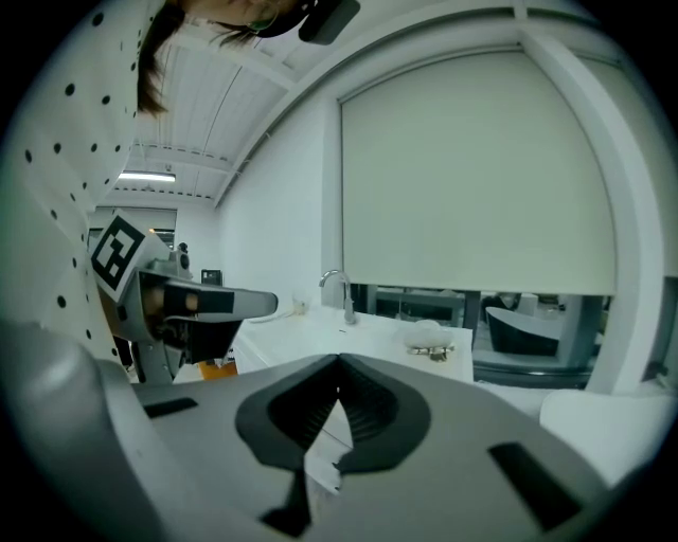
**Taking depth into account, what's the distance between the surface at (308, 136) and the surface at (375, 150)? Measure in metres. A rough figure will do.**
0.58 m

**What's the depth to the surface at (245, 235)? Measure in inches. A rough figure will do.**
71 in

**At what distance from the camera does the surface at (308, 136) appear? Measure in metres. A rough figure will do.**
1.02 m

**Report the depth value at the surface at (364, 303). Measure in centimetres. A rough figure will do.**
130 cm

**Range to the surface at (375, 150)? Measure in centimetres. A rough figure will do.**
87 cm

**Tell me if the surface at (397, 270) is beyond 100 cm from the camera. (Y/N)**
N

